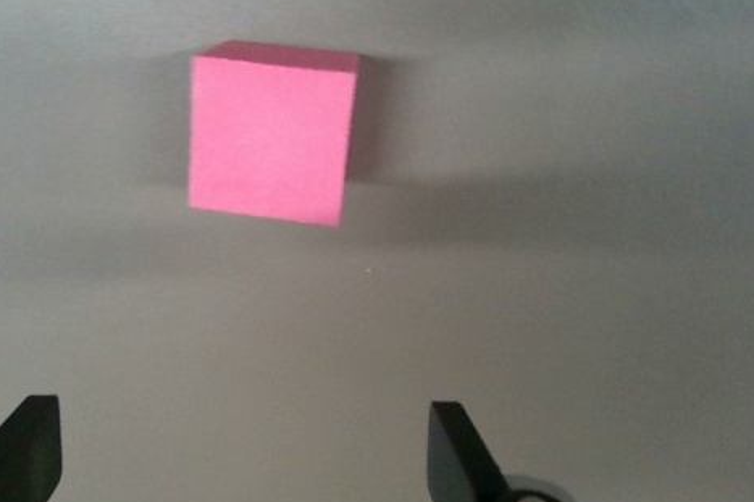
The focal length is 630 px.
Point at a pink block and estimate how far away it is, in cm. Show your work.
Location: (270, 108)
Edge pixels: (190, 122), (347, 140)
Size in pixels = √((347 - 190)² + (140 - 122)²) = 158 px
Real size ≈ 5.9 cm
Depth = focal length × real size / size in pixels = 630 × 5.9 / 158 = 23.5 cm
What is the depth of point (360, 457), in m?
0.351
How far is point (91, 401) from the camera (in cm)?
36.3
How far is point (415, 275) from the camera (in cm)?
30.8
